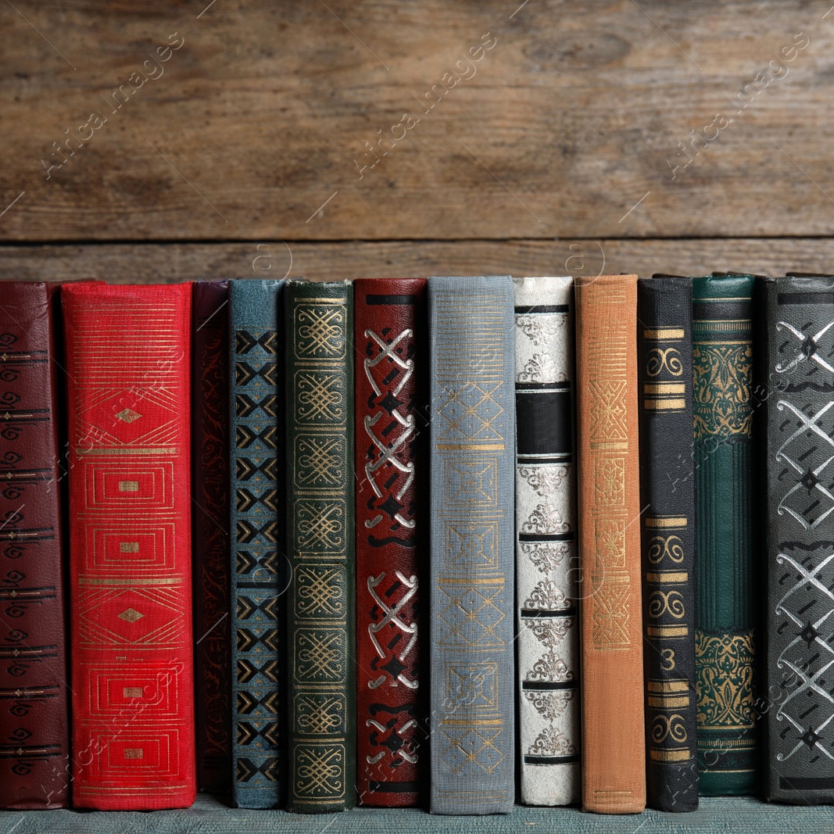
- Estimate the camera's range to the gray-blue book @ column 471, row 546.
[1] 1.010 meters
[2] 0.518 meters
[3] 3.840 meters
[4] 1.970 meters
- 2
- Tell me how far into the scene the row of hardcover books @ column 431, row 543 sits, measured from the camera.
[1] 0.309 meters
[2] 0.519 meters
- 2
- What is the depth value of the dark red leather book @ column 19, row 540?
[1] 0.519 meters
[2] 0.761 meters
- 1
- Which is closer: the tan orange book @ column 609, row 549, pixel column 550, row 6?
[1] the tan orange book @ column 609, row 549
[2] pixel column 550, row 6
- 1
